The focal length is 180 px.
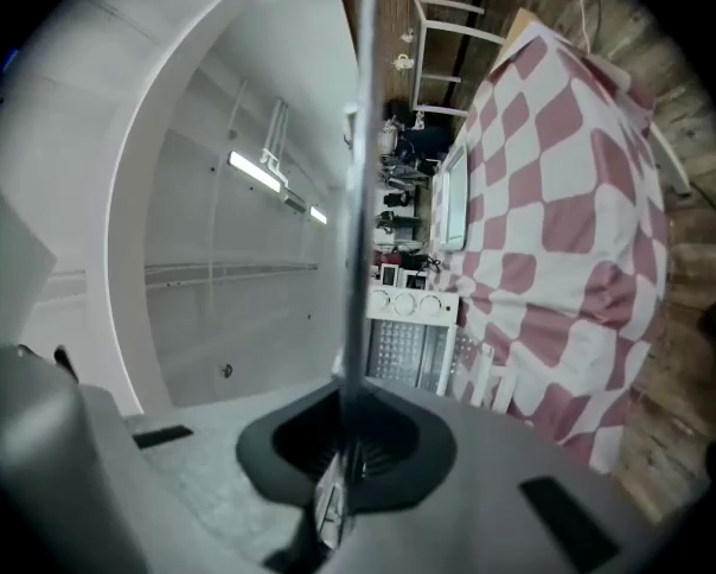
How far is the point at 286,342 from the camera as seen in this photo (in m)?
4.859

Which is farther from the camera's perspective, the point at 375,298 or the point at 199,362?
the point at 199,362

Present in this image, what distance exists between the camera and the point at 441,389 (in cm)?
40.9

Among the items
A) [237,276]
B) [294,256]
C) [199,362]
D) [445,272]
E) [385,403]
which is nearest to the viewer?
[385,403]

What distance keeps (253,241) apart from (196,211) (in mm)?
1318

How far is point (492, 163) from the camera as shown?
288mm

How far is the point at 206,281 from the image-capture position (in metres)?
2.176

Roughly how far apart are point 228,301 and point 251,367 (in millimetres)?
1649

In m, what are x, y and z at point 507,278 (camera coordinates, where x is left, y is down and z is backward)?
(-0.255, -0.017, -0.254)

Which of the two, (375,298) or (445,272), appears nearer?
(375,298)

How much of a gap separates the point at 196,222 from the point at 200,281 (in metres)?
0.838

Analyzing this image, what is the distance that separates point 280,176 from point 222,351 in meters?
3.225

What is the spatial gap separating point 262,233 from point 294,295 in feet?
7.445

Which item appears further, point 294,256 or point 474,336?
point 294,256

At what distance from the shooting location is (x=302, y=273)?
550.3cm

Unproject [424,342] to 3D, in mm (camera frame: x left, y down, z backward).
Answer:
(-250, 205, -628)

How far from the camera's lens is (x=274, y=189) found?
8.884ft

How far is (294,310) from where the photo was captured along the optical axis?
526.7cm

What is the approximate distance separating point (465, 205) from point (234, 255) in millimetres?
3296

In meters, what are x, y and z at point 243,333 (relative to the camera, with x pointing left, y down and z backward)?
(2.302, 0.934, -3.180)

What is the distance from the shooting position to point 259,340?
3.677m

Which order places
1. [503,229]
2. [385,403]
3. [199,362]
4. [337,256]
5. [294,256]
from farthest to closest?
[337,256] → [294,256] → [199,362] → [503,229] → [385,403]

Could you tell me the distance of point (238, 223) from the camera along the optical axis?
2.720 m
